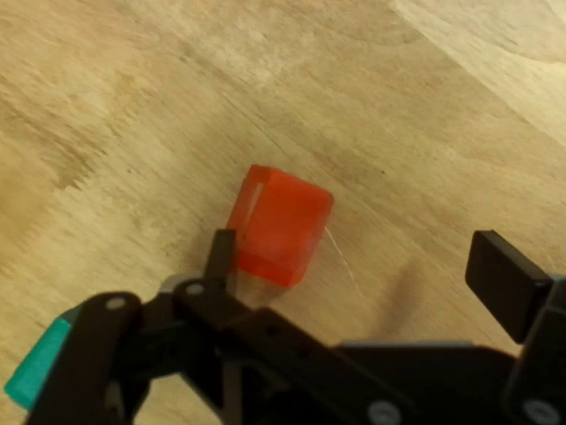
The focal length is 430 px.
Question: Tell me how far it is between the orange block at (284, 224) and point (477, 271). Roughly is fine.
Answer: 3 in

Question: So how far away from us is the orange block at (284, 224) in this picture? Roughly is fine.
Answer: 7 in

Question: For this photo, is point (477, 271) or point (493, 20) closer to the camera?
Answer: point (477, 271)

Question: Based on this photo, what's the distance between the green block at (38, 365) and point (338, 254)? Roughly is fine.
Answer: 5 in

Question: In terms of depth, which comes first from the camera: point (498, 369) or the green block at (38, 365)?
Answer: point (498, 369)

Question: Need to know the nearer one: point (491, 275) or point (24, 29).
Answer: point (491, 275)

Question: At what distance from the camera does point (264, 287) appear? Roughly is fine.
Answer: 8 in

Question: How far is point (24, 29) from point (498, 369)? Roughly is fine.
Answer: 8 in

